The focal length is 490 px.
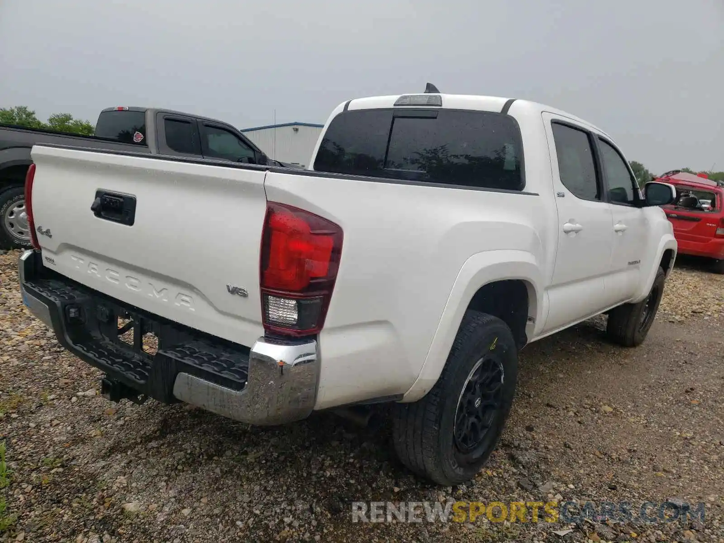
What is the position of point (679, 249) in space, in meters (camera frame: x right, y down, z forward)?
(5.95, -0.42, 9.18)

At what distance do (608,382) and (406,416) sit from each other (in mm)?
2516

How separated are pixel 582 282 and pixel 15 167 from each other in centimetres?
578

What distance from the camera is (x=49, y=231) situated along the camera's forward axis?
7.86 ft

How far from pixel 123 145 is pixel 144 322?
4.64 meters

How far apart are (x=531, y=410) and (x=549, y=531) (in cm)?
120

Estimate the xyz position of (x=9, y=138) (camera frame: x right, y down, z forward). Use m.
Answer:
(-3.81, -1.44, 5.29)

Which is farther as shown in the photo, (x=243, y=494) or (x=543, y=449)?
(x=543, y=449)

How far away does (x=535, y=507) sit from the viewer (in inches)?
91.9

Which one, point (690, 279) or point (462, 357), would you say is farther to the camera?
point (690, 279)

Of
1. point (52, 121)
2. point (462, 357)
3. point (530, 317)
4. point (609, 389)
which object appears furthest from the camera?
point (52, 121)

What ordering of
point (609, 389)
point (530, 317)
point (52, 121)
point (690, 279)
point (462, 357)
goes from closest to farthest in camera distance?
point (462, 357), point (530, 317), point (609, 389), point (690, 279), point (52, 121)

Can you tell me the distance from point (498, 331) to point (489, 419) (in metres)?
0.49

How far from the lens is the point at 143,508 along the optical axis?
6.92ft

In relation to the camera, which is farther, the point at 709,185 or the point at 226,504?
the point at 709,185

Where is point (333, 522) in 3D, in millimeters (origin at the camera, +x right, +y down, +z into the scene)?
(-123, 1080, 2104)

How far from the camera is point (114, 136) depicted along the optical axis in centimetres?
646

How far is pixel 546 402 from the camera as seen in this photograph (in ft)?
11.4

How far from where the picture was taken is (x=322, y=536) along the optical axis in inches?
79.8

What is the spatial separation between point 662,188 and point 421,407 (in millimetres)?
2987

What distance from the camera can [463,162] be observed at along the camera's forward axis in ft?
9.55

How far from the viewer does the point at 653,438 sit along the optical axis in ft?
10.1

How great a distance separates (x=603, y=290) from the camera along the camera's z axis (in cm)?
354
